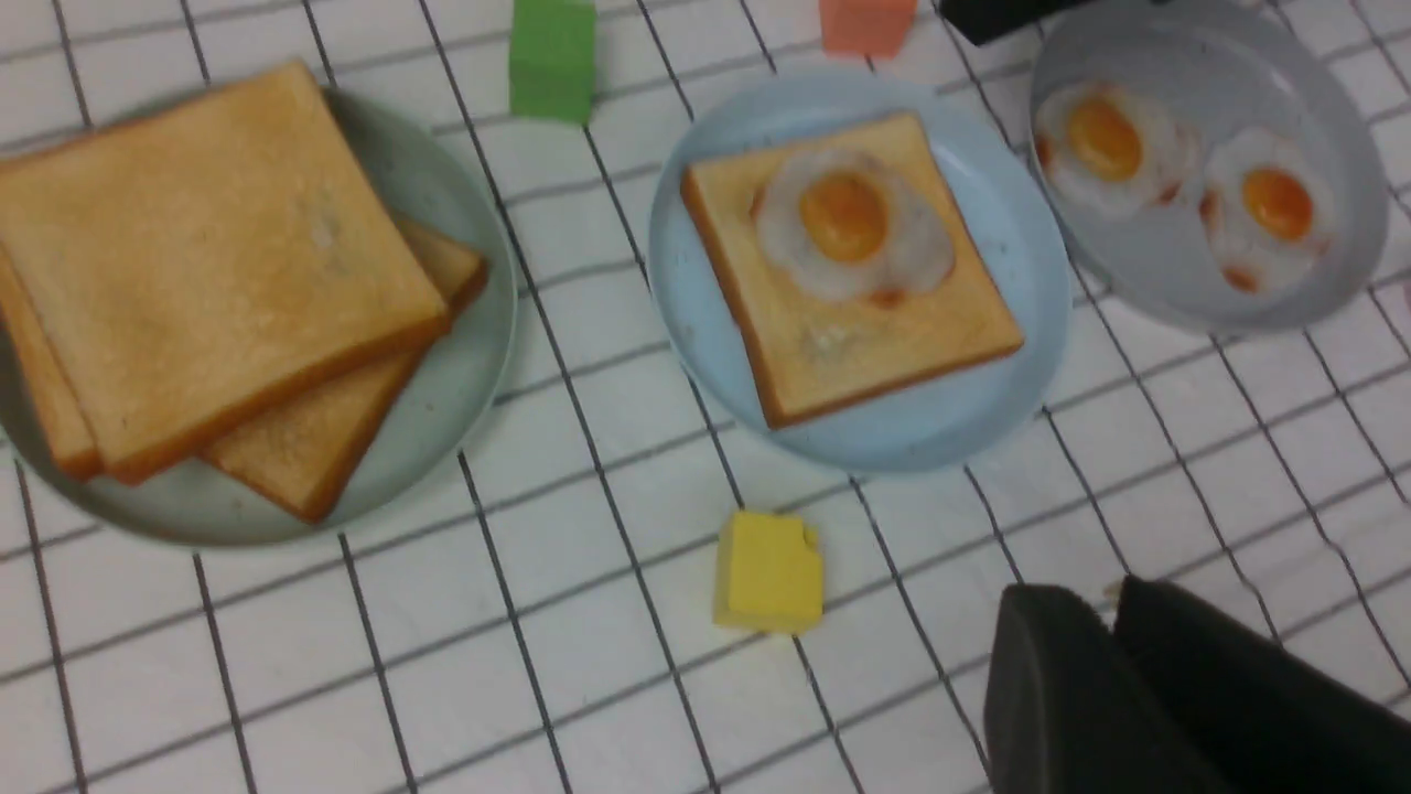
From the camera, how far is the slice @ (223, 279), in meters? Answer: 0.350 meters
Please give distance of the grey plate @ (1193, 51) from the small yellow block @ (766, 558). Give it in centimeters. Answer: 37.2 centimeters
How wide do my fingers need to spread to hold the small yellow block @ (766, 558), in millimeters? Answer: 38 millimeters
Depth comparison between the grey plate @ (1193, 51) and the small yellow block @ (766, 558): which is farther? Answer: the grey plate
